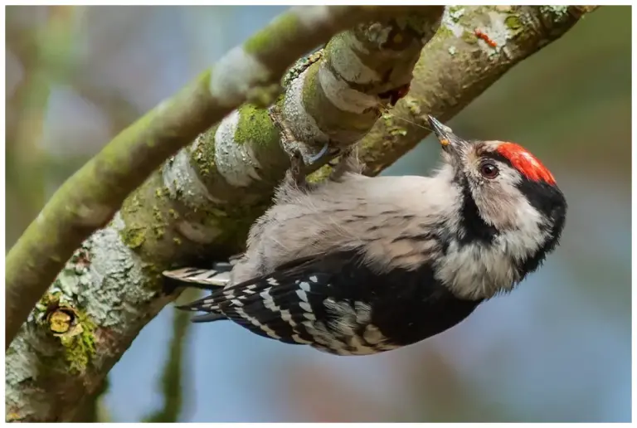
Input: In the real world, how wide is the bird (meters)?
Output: 0.063 meters
